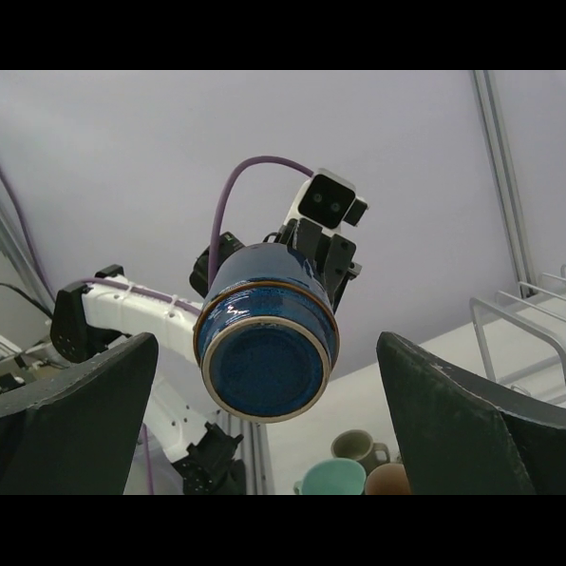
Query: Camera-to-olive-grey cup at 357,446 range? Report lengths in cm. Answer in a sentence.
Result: Along the camera's viewing axis, the olive-grey cup at 357,446 is 59.5 centimeters out.
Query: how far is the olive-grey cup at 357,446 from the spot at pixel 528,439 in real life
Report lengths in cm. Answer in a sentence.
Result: Measured point to point, the spot at pixel 528,439 and the olive-grey cup at 357,446 are 58.8 centimeters apart.
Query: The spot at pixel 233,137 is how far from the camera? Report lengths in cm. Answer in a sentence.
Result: Relative to the camera, the spot at pixel 233,137 sits at a depth of 74.0 centimeters.
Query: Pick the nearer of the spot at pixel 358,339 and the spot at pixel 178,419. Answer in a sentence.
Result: From the camera's viewpoint, the closer of the spot at pixel 358,339 and the spot at pixel 178,419 is the spot at pixel 178,419.
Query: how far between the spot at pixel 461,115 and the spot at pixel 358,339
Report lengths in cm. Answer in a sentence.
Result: Measured in 3D, the distance from the spot at pixel 461,115 to the spot at pixel 358,339 is 53.1 centimeters.
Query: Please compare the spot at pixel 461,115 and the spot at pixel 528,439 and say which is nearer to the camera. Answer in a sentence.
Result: From the camera's viewpoint, the closer of the spot at pixel 461,115 and the spot at pixel 528,439 is the spot at pixel 528,439.
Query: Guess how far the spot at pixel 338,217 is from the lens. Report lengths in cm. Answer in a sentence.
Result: The camera is separated from the spot at pixel 338,217 by 33.8 centimeters.
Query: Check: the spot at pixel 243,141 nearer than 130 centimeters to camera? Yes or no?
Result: Yes.
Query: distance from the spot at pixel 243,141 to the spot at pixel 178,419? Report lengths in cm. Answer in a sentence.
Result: Between the spot at pixel 243,141 and the spot at pixel 178,419, the distance is 52.9 centimeters.
